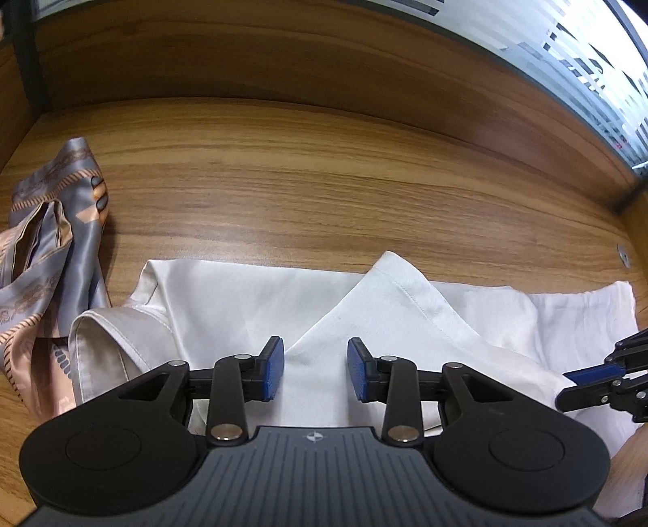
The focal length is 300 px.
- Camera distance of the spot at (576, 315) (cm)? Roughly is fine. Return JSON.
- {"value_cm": 23}
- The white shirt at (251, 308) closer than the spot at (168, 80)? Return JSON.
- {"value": true}
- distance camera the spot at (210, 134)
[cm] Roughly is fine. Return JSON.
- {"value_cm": 24}
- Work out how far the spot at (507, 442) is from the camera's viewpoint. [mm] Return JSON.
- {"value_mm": 48}
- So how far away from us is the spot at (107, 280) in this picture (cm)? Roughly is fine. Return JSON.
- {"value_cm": 16}
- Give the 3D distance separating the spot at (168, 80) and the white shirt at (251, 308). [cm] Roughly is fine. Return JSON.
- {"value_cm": 26}
